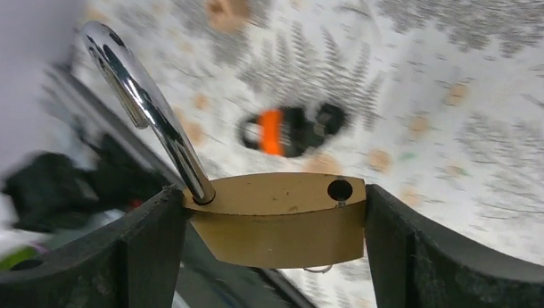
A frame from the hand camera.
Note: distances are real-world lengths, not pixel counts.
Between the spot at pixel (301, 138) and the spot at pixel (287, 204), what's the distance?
21.3 centimeters
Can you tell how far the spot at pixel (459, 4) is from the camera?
26.2 centimeters
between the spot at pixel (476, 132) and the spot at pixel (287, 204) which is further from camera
the spot at pixel (476, 132)
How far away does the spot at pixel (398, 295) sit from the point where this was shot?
10.1 centimeters
